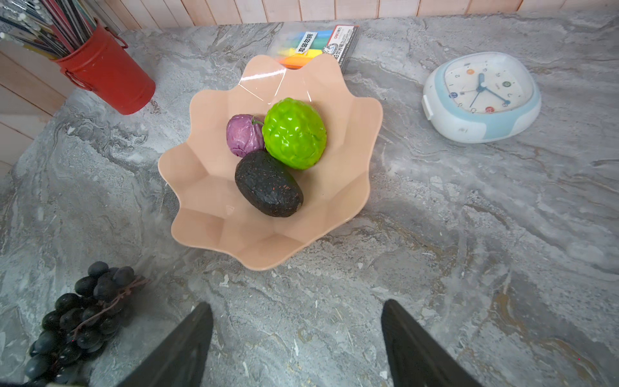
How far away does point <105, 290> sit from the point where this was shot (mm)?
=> 226
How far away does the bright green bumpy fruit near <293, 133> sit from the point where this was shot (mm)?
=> 224
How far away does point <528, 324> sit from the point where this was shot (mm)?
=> 179
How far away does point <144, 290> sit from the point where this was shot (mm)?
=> 275
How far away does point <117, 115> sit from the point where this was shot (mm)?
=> 439
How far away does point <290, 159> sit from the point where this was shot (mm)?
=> 239
